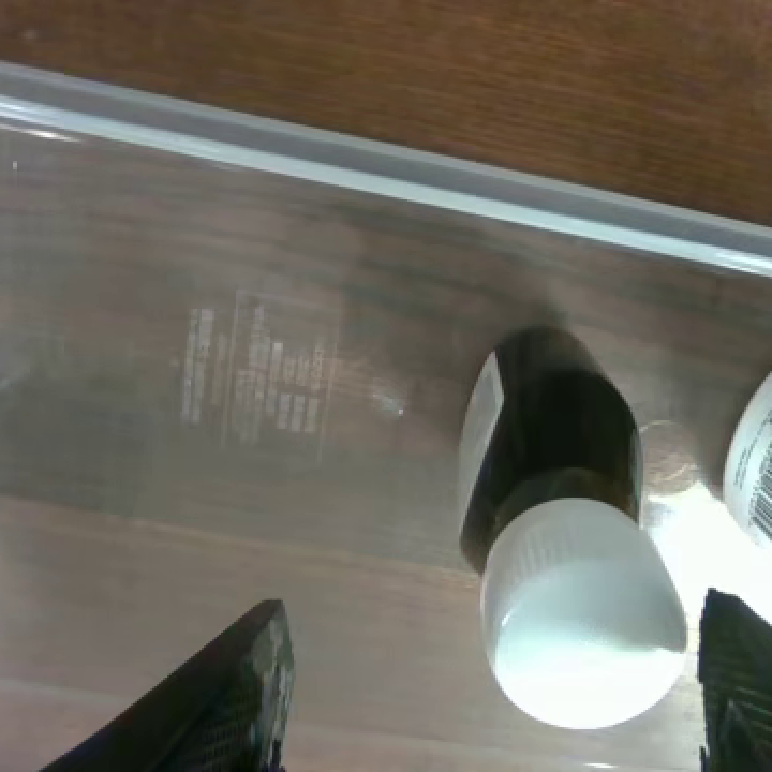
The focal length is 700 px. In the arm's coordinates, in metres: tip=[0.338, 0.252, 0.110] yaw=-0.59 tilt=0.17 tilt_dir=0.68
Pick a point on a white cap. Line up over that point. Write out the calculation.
White cap: at (584, 618)
Where the gripper would land: (452, 394)
Offset right in the image ≈ 0.018 m
Offset up in the image ≈ -0.004 m
Image right, in the arm's axes = (cos(yaw), sin(yaw)) = (cos(-0.59), sin(-0.59)) = (0.831, -0.556)
Image up, in the arm's axes = (-sin(yaw), cos(yaw)) = (0.556, 0.831)
Move = offset right × image right + offset up × image up = 0.018 × (0.831, -0.556) + (-0.004) × (0.556, 0.831) = (0.013, -0.013) m
Goal = tip + move = (0.338, 0.252) + (0.013, -0.013) = (0.351, 0.239) m
Length of the move = √(0.013² + (-0.013)²) = 0.018 m
Lined up before the move (within 0.02 m)? 0.018 < 0.02, so yes
